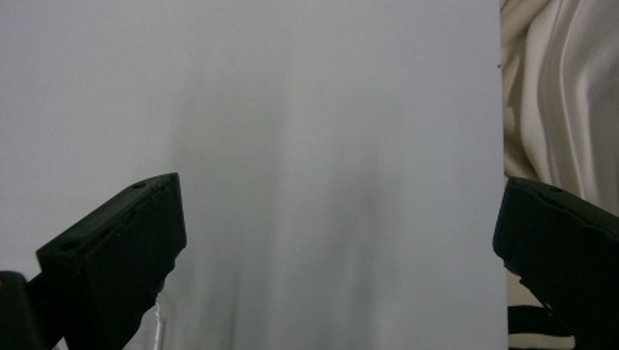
What distance is the point at column 88, row 98 from the camera at (inches)? Return JSON. Answer: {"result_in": 8.1}
distance camera the point at column 418, row 260
Report lengths in inches. Return JSON. Answer: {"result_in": 7.1}
What is the distance between the camera and the point at column 444, row 126 (inches)? Return JSON. Answer: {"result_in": 7.5}
What's the z-distance of the point at column 590, row 184 from the camera (inches)? Return JSON. Answer: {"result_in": 7.8}
What's farther from the viewpoint: the point at column 561, row 244 or the point at column 342, row 220? Return JSON. Answer: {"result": "point at column 342, row 220"}
From the camera, how far is the point at column 308, row 264 (inches)? Return JSON. Answer: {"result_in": 7.2}
